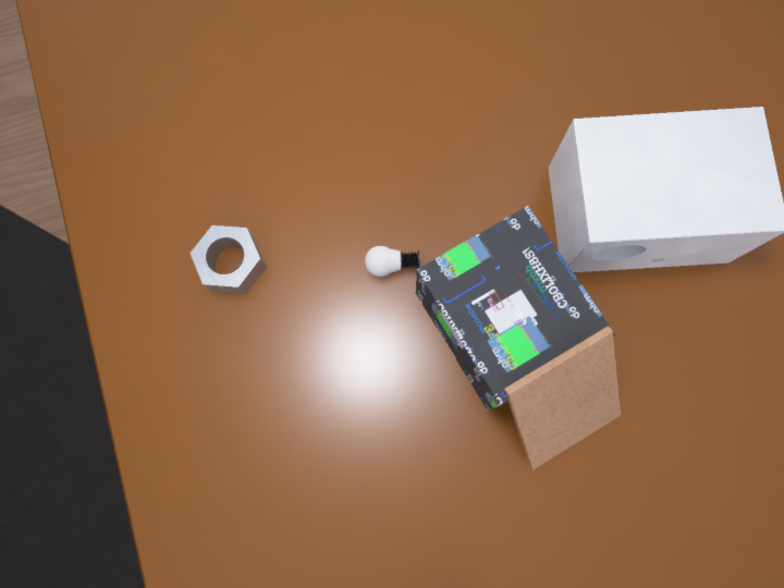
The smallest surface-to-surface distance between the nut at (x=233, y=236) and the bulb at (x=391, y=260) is 65 millimetres.
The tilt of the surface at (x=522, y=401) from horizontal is 56 deg.
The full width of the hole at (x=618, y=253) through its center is 30 millimetres.
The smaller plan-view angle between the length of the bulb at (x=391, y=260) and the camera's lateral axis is 2 deg.
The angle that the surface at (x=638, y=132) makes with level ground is 0 deg.
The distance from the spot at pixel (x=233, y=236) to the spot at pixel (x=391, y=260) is 100 millimetres.
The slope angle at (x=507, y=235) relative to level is 0 deg.
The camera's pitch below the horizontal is 77 deg.
